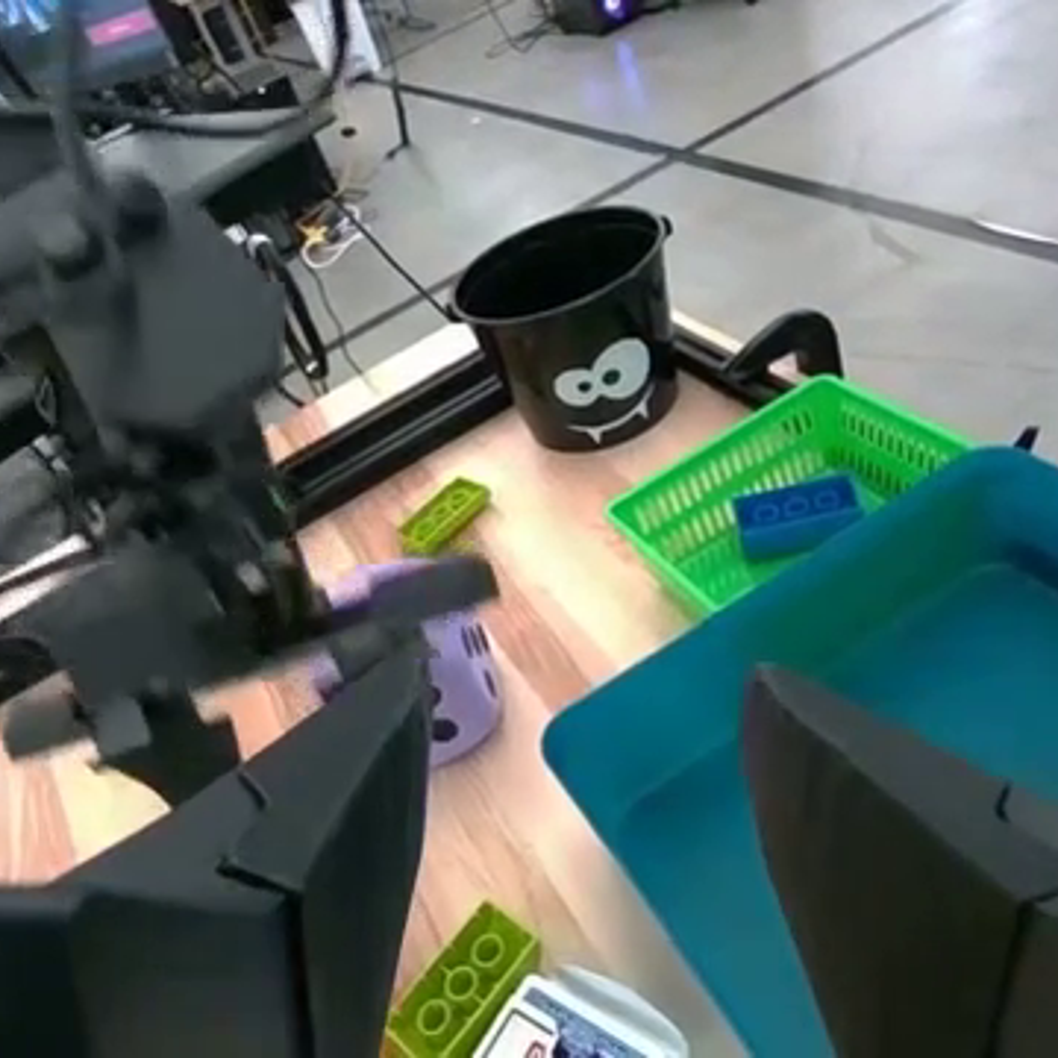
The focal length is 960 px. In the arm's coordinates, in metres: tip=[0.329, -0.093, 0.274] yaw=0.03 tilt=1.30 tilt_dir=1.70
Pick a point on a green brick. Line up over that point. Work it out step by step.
Green brick: pixel (486, 959)
Where the gripper would land: below the picture
Offset right in the picture ≈ -0.113 m
Offset up in the picture ≈ 0.129 m
Picture right, in the arm's axes = (cos(yaw), sin(yaw)) = (cos(0.03), sin(0.03)) = (1.000, 0.030)
Picture up, in the arm's axes = (-sin(yaw), cos(yaw)) = (-0.030, 1.000)
Move = offset right × picture right + offset up × picture up = -0.113 × (1.000, 0.030) + 0.129 × (-0.030, 1.000) = (-0.117, 0.126) m
Target = tip + move = (0.329, -0.093) + (-0.117, 0.126) = (0.212, 0.033) m
Distance to move = √((-0.117)² + 0.126²) = 0.172 m
Lined up before the move (within 0.02 m)? 0.172 ≥ 0.02, so no
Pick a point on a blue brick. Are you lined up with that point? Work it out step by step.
Blue brick: pixel (794, 515)
Where the gripper would land: below the picture
Offset right in the picture ≈ 0.063 m
Offset up in the picture ≈ 0.329 m
Picture right, in the arm's axes = (cos(yaw), sin(yaw)) = (cos(0.03), sin(0.03)) = (1.000, 0.030)
Picture up, in the arm's axes = (-sin(yaw), cos(yaw)) = (-0.030, 1.000)
Move = offset right × picture right + offset up × picture up = 0.063 × (1.000, 0.030) + 0.329 × (-0.030, 1.000) = (0.053, 0.331) m
Target = tip + move = (0.329, -0.093) + (0.053, 0.331) = (0.382, 0.238) m
Distance to move = √(0.053² + 0.331²) = 0.335 m
Lined up (within 0.02 m)? 0.335 ≥ 0.02, so no
